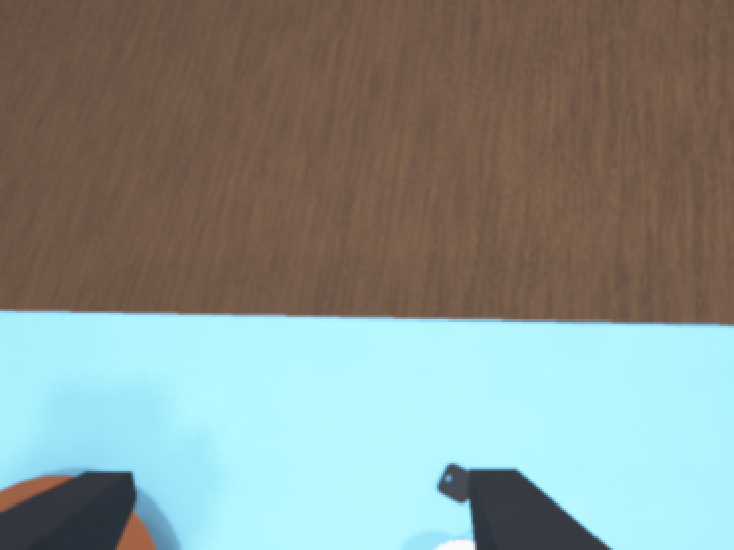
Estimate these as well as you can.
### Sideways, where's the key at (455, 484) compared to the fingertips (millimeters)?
49 mm to the right.

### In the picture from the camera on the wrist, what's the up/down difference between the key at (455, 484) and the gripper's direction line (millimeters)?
156 mm down.

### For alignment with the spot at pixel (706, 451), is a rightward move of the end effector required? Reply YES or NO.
YES.

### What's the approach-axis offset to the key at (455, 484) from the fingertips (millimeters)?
229 mm.

